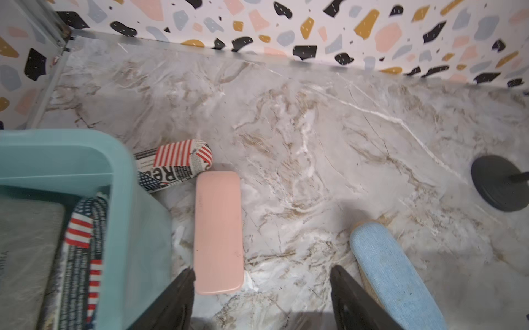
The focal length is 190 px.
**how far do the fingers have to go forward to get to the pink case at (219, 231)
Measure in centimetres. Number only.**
13.6

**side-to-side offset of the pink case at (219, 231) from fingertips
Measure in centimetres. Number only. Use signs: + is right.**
-5.9

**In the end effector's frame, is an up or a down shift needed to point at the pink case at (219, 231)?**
down

